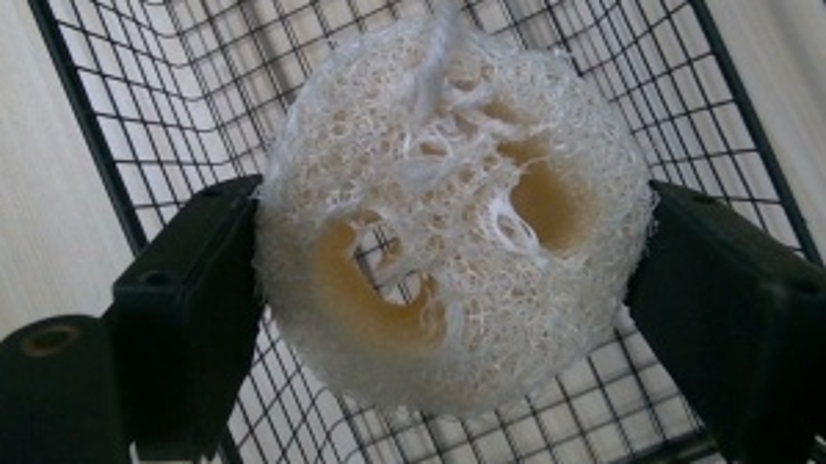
The pale loofah sponge measures two inches across.
The camera is separated from the pale loofah sponge by three inches.
